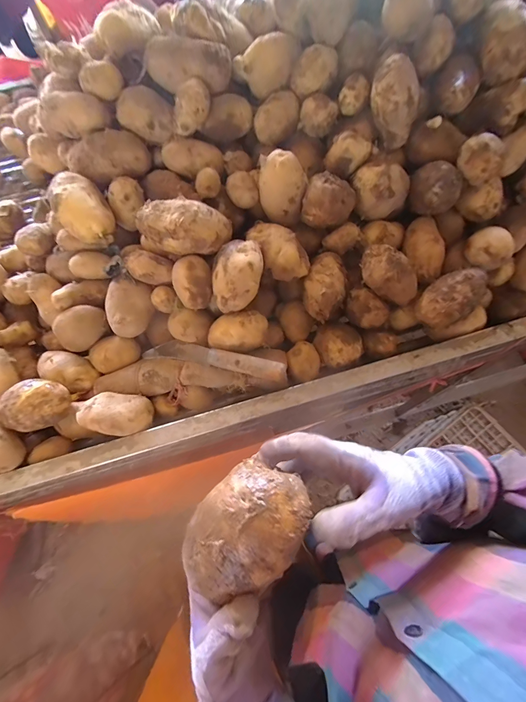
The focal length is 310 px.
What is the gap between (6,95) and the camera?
729 millimetres

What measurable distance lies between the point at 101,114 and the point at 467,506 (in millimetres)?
629

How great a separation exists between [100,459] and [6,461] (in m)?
0.110

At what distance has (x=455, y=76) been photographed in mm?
414

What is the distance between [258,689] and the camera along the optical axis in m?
0.235

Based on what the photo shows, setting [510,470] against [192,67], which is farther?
[192,67]

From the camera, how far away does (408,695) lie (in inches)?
7.58

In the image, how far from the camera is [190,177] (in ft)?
1.455

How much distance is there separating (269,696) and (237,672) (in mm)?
47

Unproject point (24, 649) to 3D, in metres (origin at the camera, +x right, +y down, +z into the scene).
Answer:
(-0.651, 0.815, 0.847)

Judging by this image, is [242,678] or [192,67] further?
[192,67]

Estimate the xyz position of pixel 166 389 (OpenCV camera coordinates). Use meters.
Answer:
(-0.131, 0.053, 0.422)

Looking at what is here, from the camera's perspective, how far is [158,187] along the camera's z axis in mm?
435

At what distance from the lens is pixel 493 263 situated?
1.300 ft

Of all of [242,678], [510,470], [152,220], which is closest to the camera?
[242,678]

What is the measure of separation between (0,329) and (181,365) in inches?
11.02

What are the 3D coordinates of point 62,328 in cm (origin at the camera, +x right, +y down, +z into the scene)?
(-26.7, -3.0, 41.5)

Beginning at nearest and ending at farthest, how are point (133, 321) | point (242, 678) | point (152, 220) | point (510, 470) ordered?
point (242, 678), point (510, 470), point (152, 220), point (133, 321)

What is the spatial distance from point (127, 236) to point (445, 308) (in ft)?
1.552

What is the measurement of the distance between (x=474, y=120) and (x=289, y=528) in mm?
546

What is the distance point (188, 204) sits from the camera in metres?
0.391

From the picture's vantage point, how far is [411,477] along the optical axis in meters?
0.254
